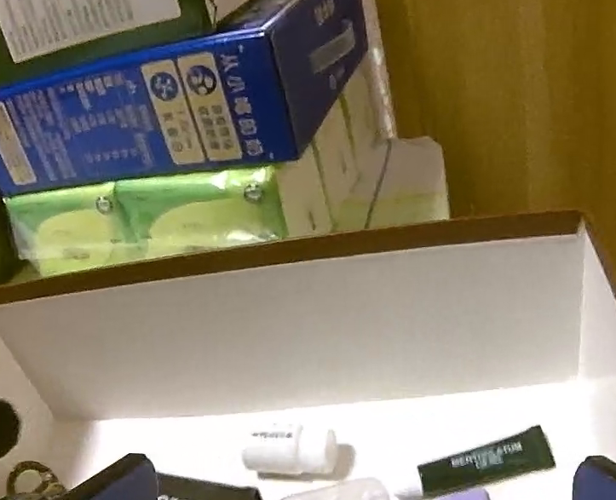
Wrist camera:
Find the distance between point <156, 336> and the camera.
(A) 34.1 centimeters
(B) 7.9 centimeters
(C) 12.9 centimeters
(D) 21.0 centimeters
A

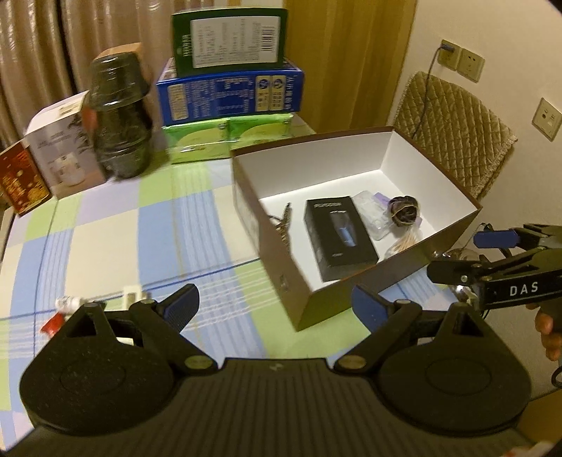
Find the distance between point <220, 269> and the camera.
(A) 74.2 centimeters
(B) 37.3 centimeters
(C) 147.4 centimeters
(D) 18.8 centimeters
B

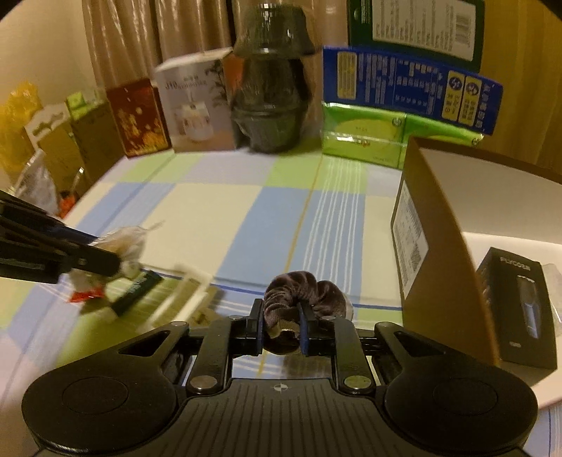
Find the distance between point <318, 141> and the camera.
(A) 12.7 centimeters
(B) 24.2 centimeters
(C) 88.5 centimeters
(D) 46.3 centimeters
D

